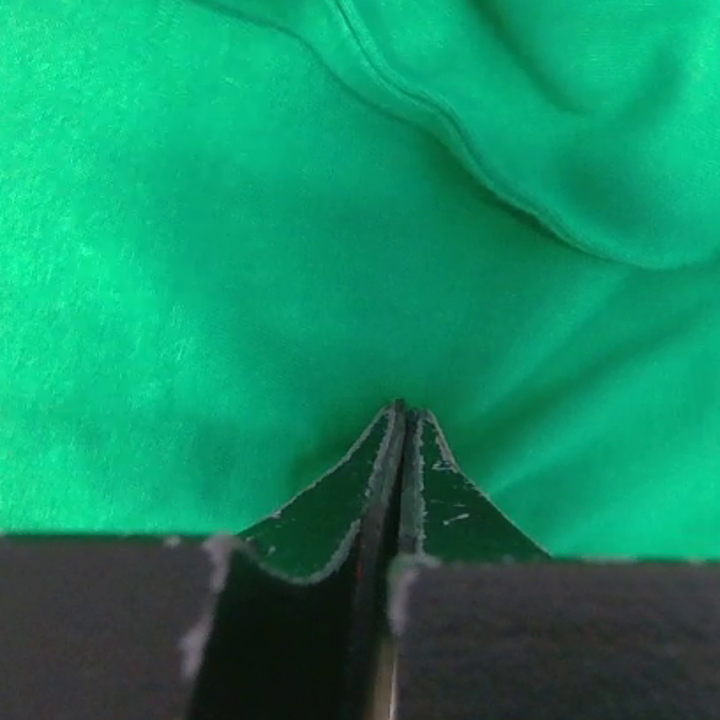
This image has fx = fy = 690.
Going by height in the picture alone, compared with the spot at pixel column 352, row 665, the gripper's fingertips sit higher.
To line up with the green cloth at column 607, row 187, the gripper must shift right.
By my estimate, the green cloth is 134 mm from the camera.
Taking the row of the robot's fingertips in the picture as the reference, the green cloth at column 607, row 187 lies above it.
